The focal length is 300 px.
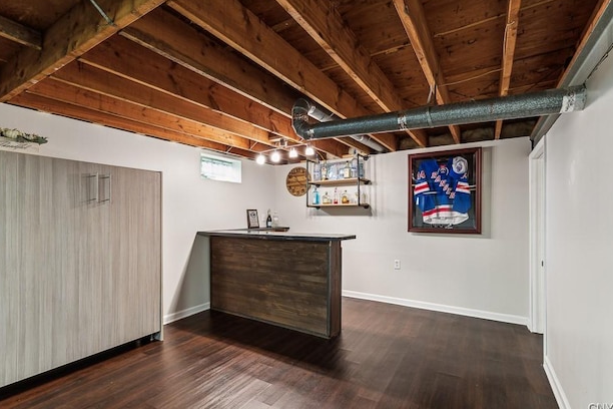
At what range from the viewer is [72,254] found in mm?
2546

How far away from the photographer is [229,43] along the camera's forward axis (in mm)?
1635

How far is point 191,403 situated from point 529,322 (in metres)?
3.67

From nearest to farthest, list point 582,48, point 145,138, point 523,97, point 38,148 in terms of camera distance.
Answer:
point 582,48, point 523,97, point 38,148, point 145,138

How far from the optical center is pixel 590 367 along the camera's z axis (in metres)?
1.59

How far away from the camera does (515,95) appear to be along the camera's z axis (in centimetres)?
202

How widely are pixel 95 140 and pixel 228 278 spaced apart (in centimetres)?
223

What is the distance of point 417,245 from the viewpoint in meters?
4.21

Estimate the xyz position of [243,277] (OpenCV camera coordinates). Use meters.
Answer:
(-0.82, 0.95, 3.86)

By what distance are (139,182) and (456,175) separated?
150 inches

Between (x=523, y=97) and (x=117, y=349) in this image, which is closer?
(x=523, y=97)

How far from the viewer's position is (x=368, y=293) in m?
4.58

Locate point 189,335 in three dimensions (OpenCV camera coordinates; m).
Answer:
(-1.31, 1.47, 3.32)

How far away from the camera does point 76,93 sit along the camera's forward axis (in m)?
2.62

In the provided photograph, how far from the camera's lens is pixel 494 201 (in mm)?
3755

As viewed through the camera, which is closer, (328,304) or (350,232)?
(328,304)

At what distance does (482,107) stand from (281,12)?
1.51 meters

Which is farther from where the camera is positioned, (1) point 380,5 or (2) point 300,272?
(2) point 300,272

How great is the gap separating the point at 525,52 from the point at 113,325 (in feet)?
13.5

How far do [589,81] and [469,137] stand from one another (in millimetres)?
2446

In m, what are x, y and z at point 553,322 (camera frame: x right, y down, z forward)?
(1.94, 0.93, 2.32)

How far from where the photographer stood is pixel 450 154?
3957 millimetres

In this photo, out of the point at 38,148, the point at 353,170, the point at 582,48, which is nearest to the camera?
the point at 582,48
